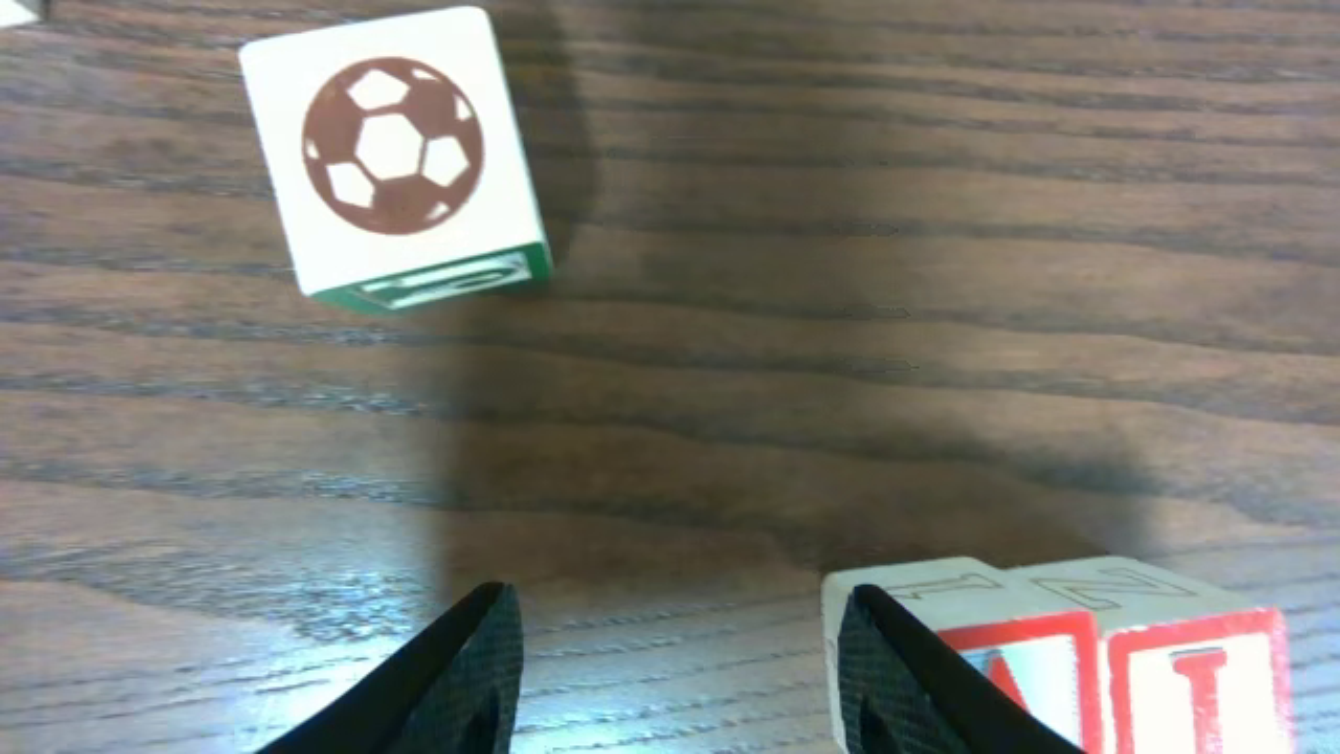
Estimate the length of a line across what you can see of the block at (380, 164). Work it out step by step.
Physical span ≈ 2.9 cm
Edge pixels: (274, 191), (518, 130)
Span in pixels = sqrt((518 - 274)^2 + (191 - 130)^2) = 252 px
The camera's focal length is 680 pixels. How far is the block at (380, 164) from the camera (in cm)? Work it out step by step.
Distance = focal length * physical span / span in pixels = 680 * 2.9 / 252 = 7.8 cm
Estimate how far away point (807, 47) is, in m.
0.120
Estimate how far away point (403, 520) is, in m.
0.110
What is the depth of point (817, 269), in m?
0.120
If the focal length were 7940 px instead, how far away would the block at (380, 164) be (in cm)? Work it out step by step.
Distance = focal length * physical span / span in pixels = 7940 * 2.9 / 252 = 91.4 cm
